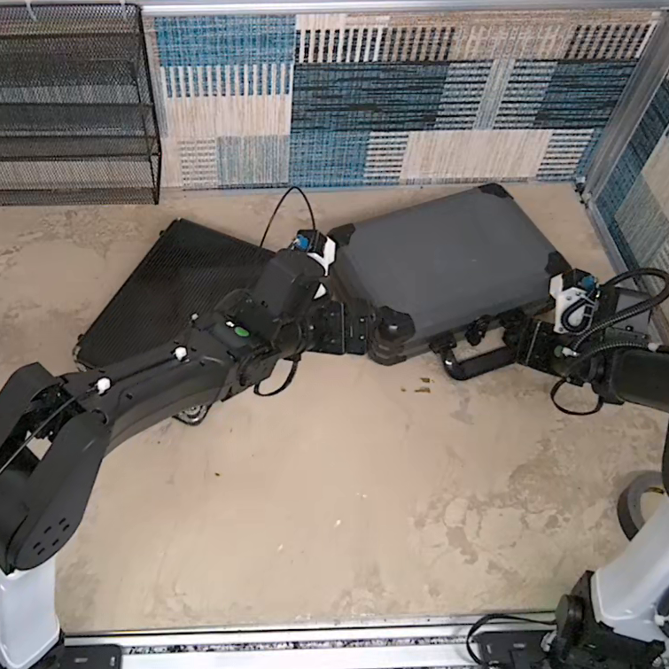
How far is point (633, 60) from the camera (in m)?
1.071
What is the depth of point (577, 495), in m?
0.883
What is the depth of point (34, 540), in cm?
47.7
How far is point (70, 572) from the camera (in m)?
0.829
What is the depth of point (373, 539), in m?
0.849
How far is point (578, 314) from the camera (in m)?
0.900
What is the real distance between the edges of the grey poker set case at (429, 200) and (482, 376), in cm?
28.4
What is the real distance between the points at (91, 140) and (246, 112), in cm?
27.6
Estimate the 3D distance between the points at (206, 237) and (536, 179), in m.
0.646
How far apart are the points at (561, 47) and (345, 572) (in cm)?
83.8
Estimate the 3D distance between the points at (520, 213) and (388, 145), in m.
0.262
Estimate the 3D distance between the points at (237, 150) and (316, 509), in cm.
62.7
